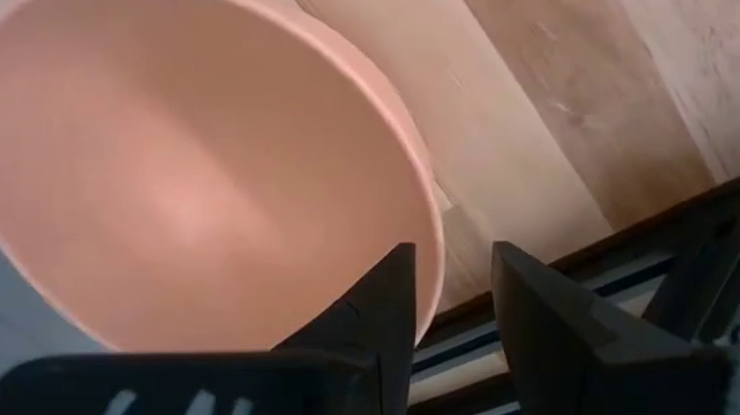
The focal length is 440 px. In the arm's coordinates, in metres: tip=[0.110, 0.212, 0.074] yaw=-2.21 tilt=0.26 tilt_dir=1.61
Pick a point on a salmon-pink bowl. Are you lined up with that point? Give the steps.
Salmon-pink bowl: pixel (208, 179)
Spot straight below the gripper: (486, 123)
Error right in the picture ≈ -0.115 m
Error up in the picture ≈ -0.022 m
Picture right, in the arm's axes = (cos(yaw), sin(yaw)) = (cos(-2.21), sin(-2.21)) = (-0.597, -0.803)
Picture up, in the arm's axes = (-sin(yaw), cos(yaw)) = (0.803, -0.597)
Move = error right × picture right + error up × picture up = -0.115 × (-0.597, -0.803) + (-0.022) × (0.803, -0.597) = (0.051, 0.105) m
New position = tip + move = (0.110, 0.212) + (0.051, 0.105) = (0.161, 0.317) m
Length of the move = √(0.051² + 0.105²) = 0.117 m
Lined up (within 0.02 m)? 0.117 ≥ 0.02, so no
